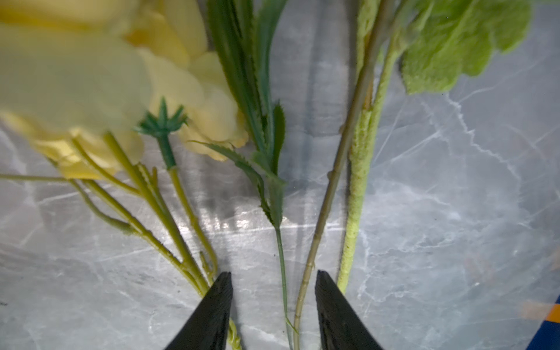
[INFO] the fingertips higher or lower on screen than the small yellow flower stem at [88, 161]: Lower.
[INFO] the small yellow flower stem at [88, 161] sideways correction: 6.4 centimetres left.
